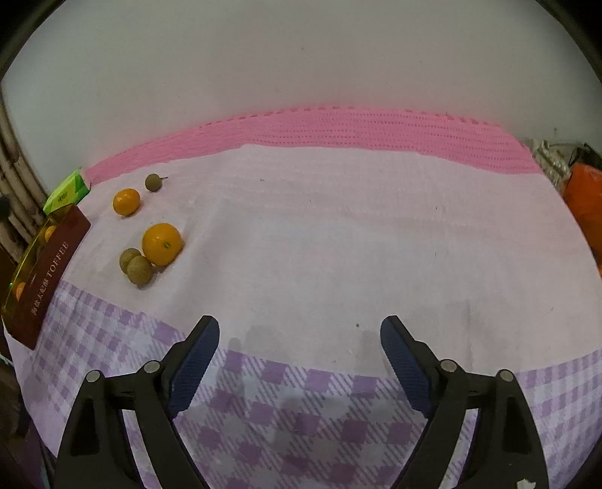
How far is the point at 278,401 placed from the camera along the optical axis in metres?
0.107

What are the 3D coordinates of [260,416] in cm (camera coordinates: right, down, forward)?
(-2.0, 8.7, 10.2)

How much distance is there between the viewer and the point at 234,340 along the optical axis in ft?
0.429

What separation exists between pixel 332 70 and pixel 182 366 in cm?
42.5

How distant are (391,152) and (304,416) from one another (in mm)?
273

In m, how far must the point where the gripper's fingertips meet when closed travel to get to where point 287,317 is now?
0.011

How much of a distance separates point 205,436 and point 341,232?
6.58 inches

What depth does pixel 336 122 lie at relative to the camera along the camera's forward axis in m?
0.300

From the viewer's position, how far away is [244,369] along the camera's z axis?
0.391 ft

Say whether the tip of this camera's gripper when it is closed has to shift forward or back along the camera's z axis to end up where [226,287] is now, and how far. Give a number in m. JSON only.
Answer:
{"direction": "forward", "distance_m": 0.026}

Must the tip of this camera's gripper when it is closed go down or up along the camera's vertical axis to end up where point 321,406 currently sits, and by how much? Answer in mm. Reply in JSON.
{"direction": "down", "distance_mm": 43}

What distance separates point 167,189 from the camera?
0.258m

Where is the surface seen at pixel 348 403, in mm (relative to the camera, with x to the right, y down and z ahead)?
(26, 77, 102)

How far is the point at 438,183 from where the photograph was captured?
197mm

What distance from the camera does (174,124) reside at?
1.340 feet

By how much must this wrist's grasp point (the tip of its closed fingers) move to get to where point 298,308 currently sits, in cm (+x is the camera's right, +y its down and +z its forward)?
(-0.1, -0.4, 1.1)

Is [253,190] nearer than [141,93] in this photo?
Yes

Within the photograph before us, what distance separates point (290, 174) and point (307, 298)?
0.461 ft

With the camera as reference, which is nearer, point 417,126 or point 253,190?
point 253,190

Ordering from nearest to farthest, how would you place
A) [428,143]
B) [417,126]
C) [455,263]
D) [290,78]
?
[455,263], [428,143], [417,126], [290,78]

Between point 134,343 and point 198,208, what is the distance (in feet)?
0.468

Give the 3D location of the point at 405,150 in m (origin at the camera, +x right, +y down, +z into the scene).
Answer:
(0.131, -0.128, 0.241)

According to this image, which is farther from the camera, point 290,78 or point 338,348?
point 290,78

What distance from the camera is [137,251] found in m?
0.172

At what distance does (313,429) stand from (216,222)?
0.565 feet

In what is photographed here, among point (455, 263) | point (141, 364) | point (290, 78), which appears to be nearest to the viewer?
point (141, 364)

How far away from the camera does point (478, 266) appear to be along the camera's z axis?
13.6 centimetres
